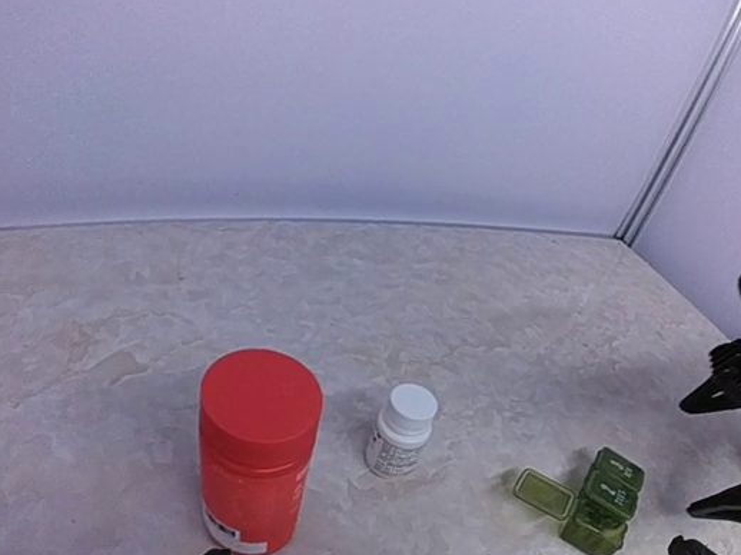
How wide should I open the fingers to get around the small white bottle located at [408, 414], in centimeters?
The span of the small white bottle located at [408, 414] from edge to edge is 3.1 centimeters.
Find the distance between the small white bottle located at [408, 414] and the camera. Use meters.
The distance between the lens and the small white bottle located at [408, 414] is 0.282 meters.
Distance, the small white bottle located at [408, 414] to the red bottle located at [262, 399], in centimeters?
From the small white bottle located at [408, 414] to the red bottle located at [262, 399] it is 10.6 centimeters.
